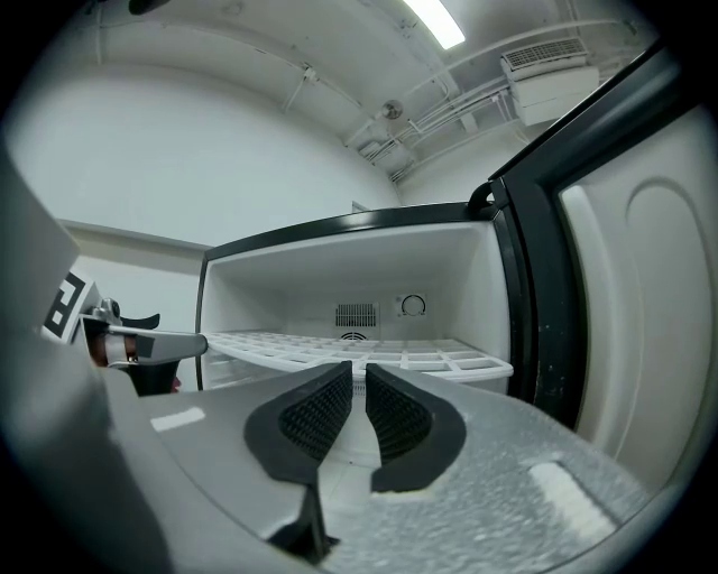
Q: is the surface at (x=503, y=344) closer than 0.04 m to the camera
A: No
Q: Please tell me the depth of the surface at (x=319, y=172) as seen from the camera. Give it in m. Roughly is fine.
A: ~1.26 m
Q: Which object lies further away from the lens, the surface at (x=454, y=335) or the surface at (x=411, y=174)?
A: The surface at (x=411, y=174)
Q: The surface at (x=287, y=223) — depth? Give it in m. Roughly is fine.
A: ~1.04 m
